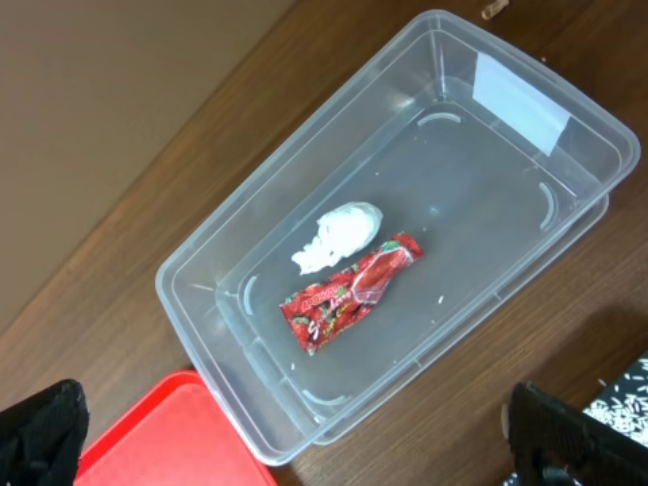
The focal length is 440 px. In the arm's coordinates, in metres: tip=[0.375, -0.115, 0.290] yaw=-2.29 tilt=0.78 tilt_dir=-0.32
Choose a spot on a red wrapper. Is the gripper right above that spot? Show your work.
Red wrapper: pixel (334, 303)
Spot straight below the gripper: (426, 375)
Offset right in the picture ~ -0.075 m
Offset up in the picture ~ 0.062 m
Picture right, in the arm's axes = (cos(yaw), sin(yaw)) = (cos(-2.29), sin(-2.29)) = (-0.659, -0.752)
Picture up, in the arm's axes = (-sin(yaw), cos(yaw)) = (0.752, -0.659)
Move = offset right * picture right + offset up * picture up = -0.075 * (-0.659, -0.752) + 0.062 * (0.752, -0.659) = (0.096, 0.016) m
New position = tip + move = (0.375, -0.115) + (0.096, 0.016) = (0.471, -0.099) m
Length of the move = sqrt(0.096**2 + 0.016**2) = 0.097 m
Lined up (within 0.02 m)? 0.097 >= 0.02, so no
